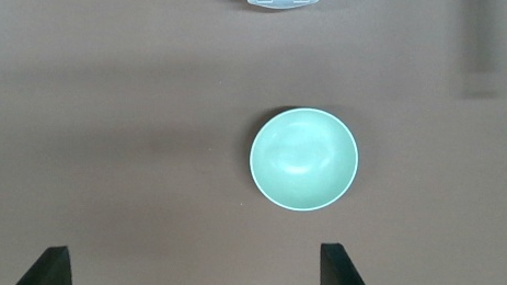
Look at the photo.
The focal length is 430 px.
The left-right offset of the green bowl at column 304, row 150 with respect to the end effector is 125 mm to the right.
The depth of the green bowl is 578 mm.
